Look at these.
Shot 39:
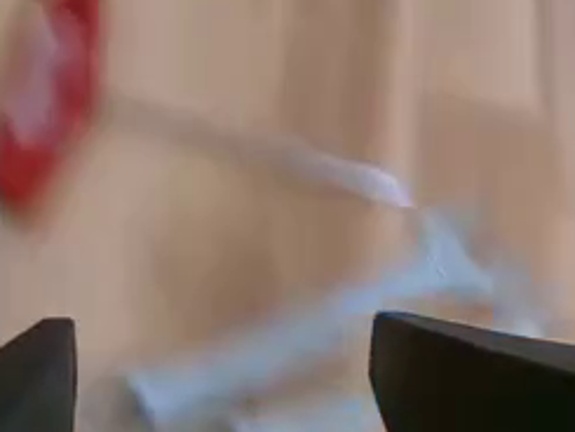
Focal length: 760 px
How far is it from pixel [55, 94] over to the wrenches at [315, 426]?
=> ~0.120 meters
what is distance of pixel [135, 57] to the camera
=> ~0.238 meters
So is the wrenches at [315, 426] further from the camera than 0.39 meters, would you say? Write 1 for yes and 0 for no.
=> 0
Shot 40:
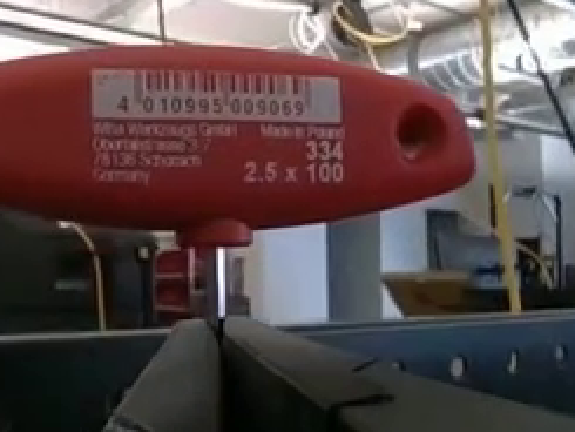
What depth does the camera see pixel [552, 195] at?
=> ~5.932 meters
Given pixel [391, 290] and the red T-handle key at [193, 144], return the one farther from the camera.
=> pixel [391, 290]
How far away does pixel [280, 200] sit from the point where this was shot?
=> ~0.108 meters
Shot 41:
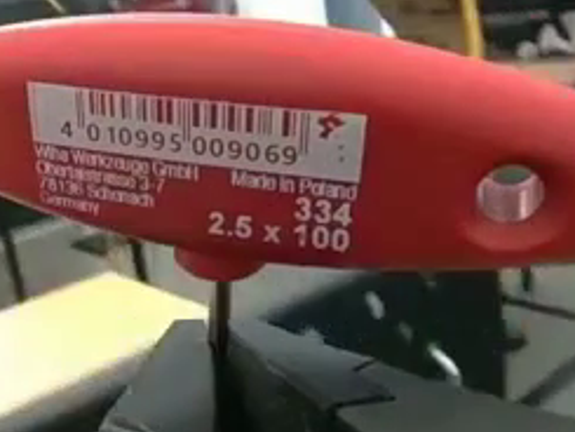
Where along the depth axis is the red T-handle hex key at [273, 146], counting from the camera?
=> ~0.090 meters
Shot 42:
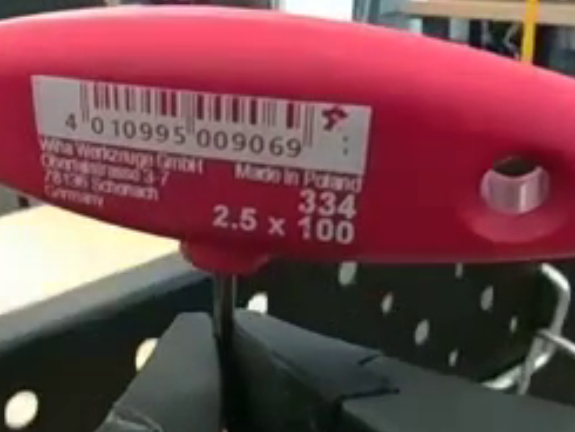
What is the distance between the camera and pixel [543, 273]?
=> ~0.216 meters
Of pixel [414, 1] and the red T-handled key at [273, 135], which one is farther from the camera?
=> pixel [414, 1]
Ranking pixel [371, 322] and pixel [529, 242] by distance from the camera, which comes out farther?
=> pixel [371, 322]
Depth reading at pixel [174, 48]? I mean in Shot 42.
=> ~0.087 meters
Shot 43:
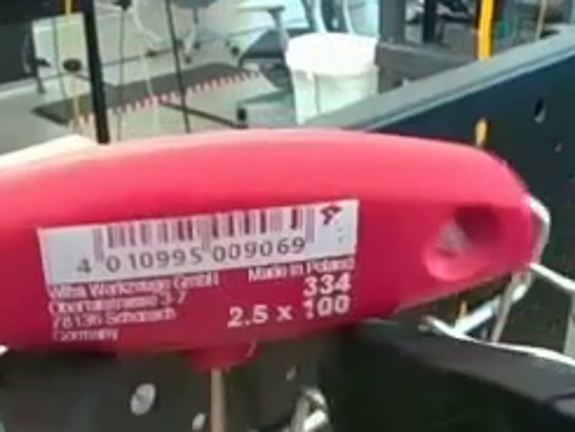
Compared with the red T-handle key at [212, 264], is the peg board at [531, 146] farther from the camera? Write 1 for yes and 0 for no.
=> 1
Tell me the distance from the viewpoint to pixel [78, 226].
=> ~0.081 meters
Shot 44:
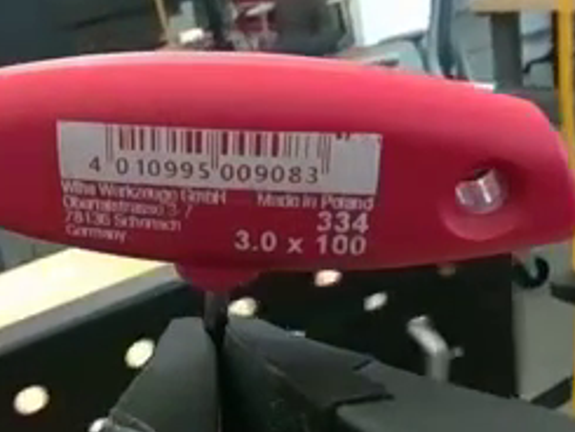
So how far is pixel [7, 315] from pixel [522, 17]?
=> ~1.951 meters
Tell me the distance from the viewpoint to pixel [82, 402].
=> ~0.156 meters
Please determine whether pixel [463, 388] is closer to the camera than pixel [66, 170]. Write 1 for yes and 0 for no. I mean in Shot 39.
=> 1
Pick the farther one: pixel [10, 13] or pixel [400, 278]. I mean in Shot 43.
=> pixel [10, 13]
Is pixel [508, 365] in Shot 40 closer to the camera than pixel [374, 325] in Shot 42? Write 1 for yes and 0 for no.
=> 0
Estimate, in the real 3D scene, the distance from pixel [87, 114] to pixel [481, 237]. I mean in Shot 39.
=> ~0.130 meters
